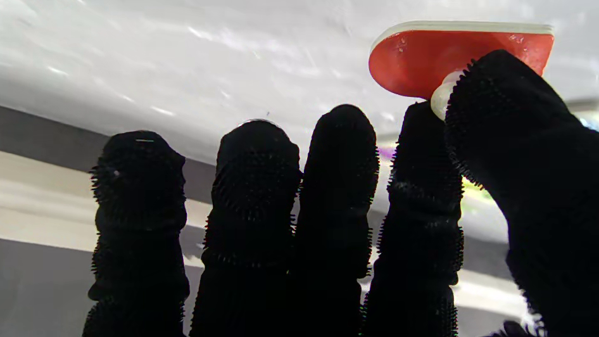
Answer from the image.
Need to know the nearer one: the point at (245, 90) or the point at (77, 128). The point at (245, 90).
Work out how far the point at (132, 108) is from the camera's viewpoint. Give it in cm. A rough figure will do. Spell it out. Thirty-two centimetres.
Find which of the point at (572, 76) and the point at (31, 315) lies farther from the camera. The point at (31, 315).
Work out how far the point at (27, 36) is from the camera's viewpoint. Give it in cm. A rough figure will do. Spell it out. Twenty centimetres.
